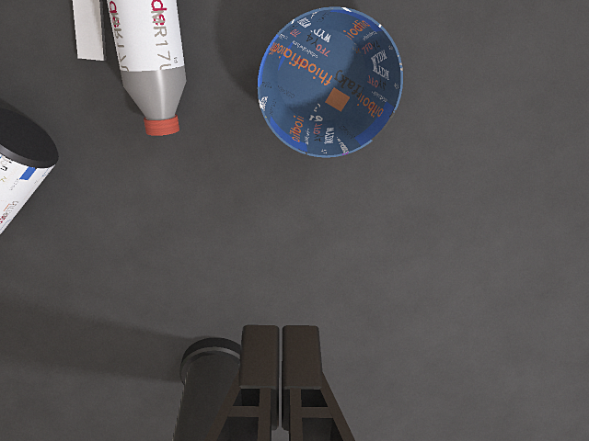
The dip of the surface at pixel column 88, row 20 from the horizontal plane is 0°.
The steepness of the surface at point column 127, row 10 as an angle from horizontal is 13°.
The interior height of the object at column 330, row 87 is 6.0 centimeters.
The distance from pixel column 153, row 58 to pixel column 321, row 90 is 15.5 centimeters.
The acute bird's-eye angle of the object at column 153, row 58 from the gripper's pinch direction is 88°.
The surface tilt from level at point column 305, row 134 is 71°.
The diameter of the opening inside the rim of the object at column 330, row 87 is 11.4 centimeters.
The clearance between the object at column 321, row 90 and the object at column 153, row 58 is 6.6 centimeters.
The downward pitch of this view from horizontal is 64°.
